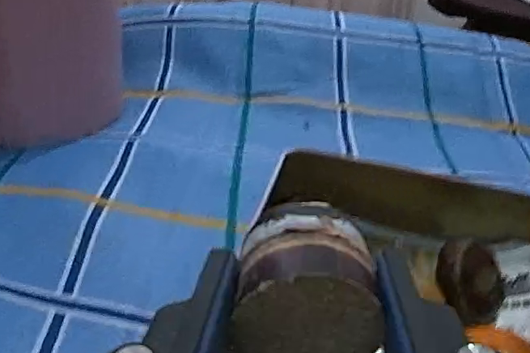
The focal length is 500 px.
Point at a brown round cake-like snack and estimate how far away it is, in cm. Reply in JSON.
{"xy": [308, 314], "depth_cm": 9.7}
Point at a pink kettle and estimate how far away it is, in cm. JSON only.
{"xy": [38, 29], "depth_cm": 28.4}
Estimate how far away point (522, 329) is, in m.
0.215
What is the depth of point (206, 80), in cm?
41.5
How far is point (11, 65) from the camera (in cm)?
28.2
